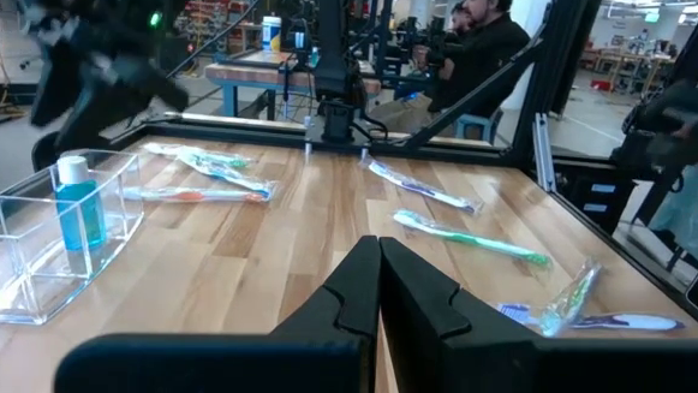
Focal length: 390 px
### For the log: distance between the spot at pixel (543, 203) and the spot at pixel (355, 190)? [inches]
13

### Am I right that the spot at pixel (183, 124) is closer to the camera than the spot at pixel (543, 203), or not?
No

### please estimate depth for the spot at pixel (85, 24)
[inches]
12

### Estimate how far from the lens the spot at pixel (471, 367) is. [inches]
2

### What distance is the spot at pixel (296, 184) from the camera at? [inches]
25

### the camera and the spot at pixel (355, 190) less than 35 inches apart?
Yes

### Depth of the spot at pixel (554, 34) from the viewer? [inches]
29

